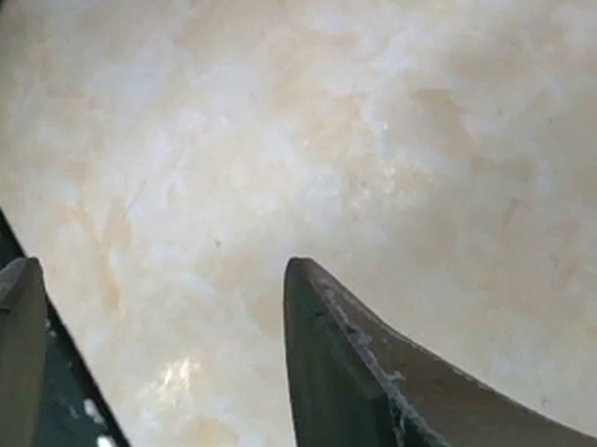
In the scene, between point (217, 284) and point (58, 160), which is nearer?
point (217, 284)

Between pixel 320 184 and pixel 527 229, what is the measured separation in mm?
79

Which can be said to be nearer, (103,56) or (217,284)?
(217,284)

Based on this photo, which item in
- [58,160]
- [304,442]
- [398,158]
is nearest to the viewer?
[304,442]

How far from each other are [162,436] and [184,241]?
7.8cm

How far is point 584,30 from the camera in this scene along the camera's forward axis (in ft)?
1.013

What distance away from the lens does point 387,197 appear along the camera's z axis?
1.060 ft

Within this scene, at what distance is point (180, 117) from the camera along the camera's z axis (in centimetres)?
37.2

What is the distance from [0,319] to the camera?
0.357 ft

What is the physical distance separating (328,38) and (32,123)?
157 millimetres

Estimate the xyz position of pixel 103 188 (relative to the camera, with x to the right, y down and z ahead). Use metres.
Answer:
(-0.089, -0.016, 0.379)

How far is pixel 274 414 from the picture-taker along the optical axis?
32.0cm

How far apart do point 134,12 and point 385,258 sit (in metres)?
0.178

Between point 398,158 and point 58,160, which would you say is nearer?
point 398,158

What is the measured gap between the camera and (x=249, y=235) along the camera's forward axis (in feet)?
1.124

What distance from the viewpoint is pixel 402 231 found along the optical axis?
31.7 centimetres

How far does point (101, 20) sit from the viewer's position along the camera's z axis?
40.7 cm

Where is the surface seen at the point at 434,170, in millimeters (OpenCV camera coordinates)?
(48, -20, 319)

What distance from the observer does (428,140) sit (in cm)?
32.2

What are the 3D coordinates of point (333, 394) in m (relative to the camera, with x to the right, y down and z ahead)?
(0.004, 0.021, 0.107)

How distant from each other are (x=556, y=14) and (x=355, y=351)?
243 millimetres

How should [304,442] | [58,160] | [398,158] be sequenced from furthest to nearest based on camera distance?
1. [58,160]
2. [398,158]
3. [304,442]
